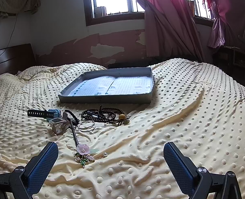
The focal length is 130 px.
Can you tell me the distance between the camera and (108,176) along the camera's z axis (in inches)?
6.23

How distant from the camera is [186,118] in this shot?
0.895 feet

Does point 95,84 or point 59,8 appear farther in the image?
point 59,8

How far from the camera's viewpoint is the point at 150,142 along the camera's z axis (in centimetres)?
21.8

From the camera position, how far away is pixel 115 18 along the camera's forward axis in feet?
3.717

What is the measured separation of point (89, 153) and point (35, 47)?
1821 millimetres

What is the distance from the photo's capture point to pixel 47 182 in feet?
0.446

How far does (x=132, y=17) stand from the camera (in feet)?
3.630

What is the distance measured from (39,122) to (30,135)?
0.205 feet

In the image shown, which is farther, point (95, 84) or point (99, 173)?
point (95, 84)

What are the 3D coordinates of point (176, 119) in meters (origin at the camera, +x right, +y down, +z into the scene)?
(0.127, 0.045, 0.271)

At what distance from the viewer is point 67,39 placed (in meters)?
1.275

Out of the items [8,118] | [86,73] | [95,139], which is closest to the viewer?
[95,139]

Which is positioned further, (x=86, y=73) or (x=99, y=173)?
(x=86, y=73)

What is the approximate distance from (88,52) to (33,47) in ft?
2.913

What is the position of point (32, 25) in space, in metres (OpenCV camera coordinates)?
(-1.233, -1.098, 1.186)

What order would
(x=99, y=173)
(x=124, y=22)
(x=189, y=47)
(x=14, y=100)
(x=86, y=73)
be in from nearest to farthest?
(x=99, y=173), (x=14, y=100), (x=86, y=73), (x=189, y=47), (x=124, y=22)

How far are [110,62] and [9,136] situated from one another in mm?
1248

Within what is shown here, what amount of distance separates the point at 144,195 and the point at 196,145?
137 millimetres

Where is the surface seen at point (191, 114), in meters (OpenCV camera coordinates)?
(0.178, 0.034, 0.283)

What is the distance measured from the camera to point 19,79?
0.780 m

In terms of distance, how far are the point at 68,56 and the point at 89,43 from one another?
0.313 m

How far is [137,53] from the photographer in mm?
1261
